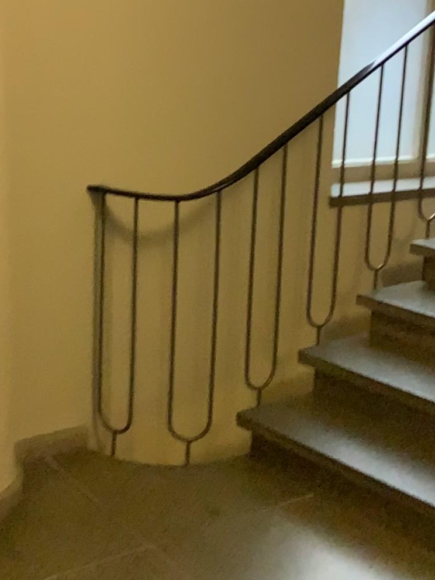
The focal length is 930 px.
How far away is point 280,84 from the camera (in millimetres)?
3481

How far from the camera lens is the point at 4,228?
8.53 ft

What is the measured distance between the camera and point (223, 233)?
3.48 metres

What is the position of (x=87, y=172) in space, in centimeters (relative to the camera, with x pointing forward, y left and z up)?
(305, 43, 39)

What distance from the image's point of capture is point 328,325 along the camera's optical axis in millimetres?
3816

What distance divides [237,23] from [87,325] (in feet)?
3.94

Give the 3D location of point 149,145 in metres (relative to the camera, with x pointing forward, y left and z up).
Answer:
(3.19, 0.24, 0.50)

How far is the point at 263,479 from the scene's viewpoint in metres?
3.13

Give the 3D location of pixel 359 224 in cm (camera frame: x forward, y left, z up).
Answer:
(390, -59, 27)

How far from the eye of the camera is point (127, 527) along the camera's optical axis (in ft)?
9.05

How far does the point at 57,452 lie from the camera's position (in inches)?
124

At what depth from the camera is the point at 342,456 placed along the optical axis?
2.93 metres

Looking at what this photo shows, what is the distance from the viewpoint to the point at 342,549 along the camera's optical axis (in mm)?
2710
